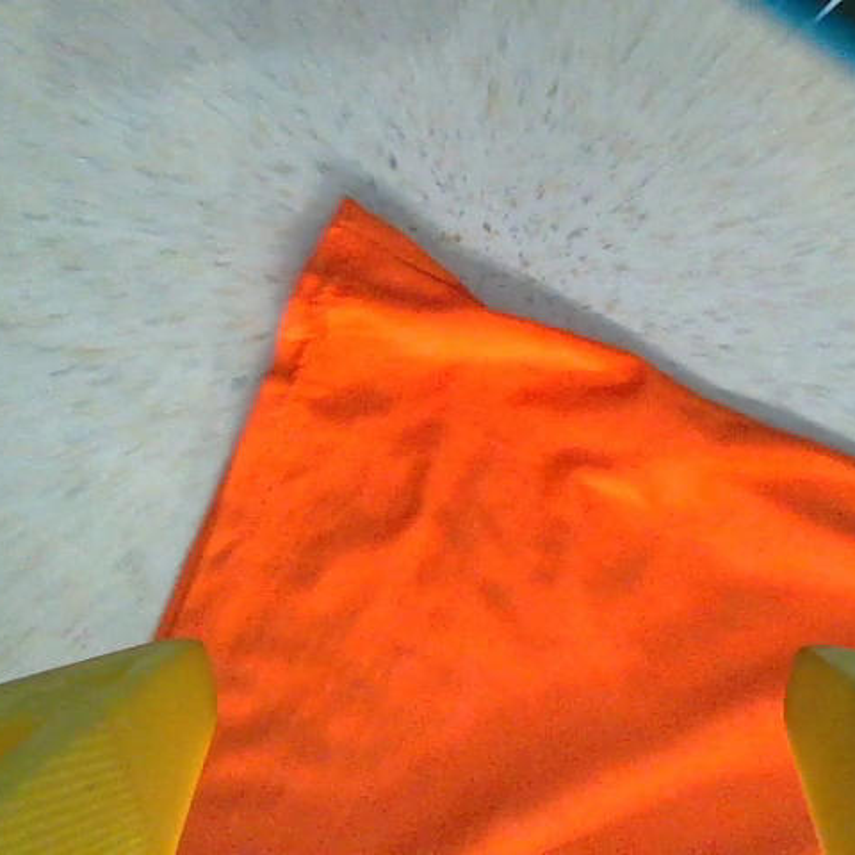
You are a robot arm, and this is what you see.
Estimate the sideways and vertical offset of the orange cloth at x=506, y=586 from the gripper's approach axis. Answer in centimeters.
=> Right 0.3 centimeters, down 11.0 centimeters.
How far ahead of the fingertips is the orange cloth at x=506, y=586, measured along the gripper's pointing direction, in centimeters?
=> 15.1 centimeters.
